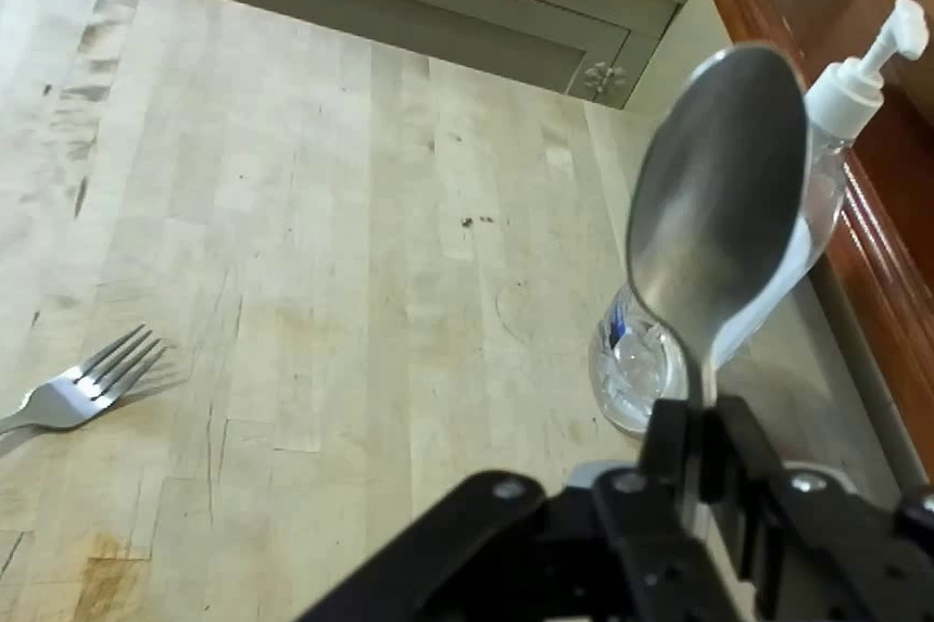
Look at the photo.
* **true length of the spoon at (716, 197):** 58 millimeters.
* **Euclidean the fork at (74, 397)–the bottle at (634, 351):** 290 millimeters.
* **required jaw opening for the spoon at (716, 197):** 33 millimeters.
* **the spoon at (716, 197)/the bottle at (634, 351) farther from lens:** The bottle.
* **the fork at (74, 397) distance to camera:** 367 millimeters.
